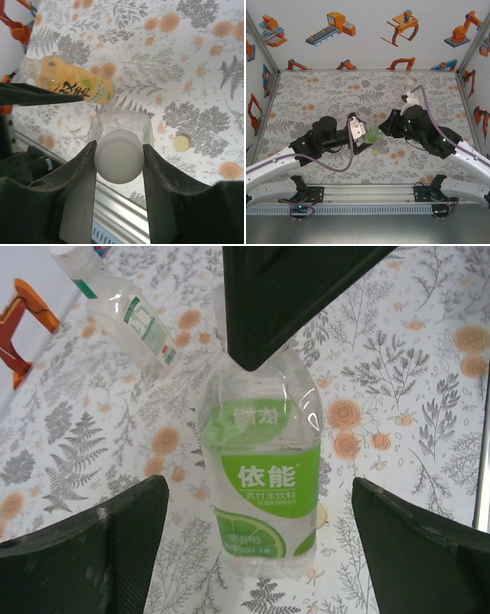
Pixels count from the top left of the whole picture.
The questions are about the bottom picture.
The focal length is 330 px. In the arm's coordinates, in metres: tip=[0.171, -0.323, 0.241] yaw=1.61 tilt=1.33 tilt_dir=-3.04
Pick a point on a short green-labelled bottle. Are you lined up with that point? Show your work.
Short green-labelled bottle: pixel (263, 483)
Going straight down, the gripper lands at: (258, 484)
Gap right in the image ~ 0.002 m
Gap up in the image ~ 0.001 m
Image right, in the arm's axes = (cos(yaw), sin(yaw)) = (cos(1.61), sin(1.61)) = (-0.039, 0.999)
Image up, in the arm's axes = (-sin(yaw), cos(yaw)) = (-0.999, -0.039)
Move = gap right * image right + gap up * image up = 0.002 * (-0.039, 0.999) + 0.001 * (-0.999, -0.039) = (-0.001, 0.002) m
Goal = tip + move = (0.171, -0.323) + (-0.001, 0.002) = (0.170, -0.321) m
Distance to move = sqrt((-0.001)**2 + 0.002**2) = 0.002 m
Lined up (within 0.02 m)? 0.002 < 0.02, so yes
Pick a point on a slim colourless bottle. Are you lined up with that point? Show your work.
Slim colourless bottle: pixel (124, 305)
Going straight down, the gripper lands at: (258, 484)
Gap right in the image ~ -0.194 m
Gap up in the image ~ 0.273 m
Image right, in the arm's axes = (cos(yaw), sin(yaw)) = (cos(1.61), sin(1.61)) = (-0.039, 0.999)
Image up, in the arm's axes = (-sin(yaw), cos(yaw)) = (-0.999, -0.039)
Move = gap right * image right + gap up * image up = -0.194 * (-0.039, 0.999) + 0.273 * (-0.999, -0.039) = (-0.265, -0.204) m
Goal = tip + move = (0.171, -0.323) + (-0.265, -0.204) = (-0.094, -0.527) m
Distance to move = sqrt((-0.265)**2 + (-0.204)**2) = 0.334 m
Lined up (within 0.02 m)? 0.334 >= 0.02, so no
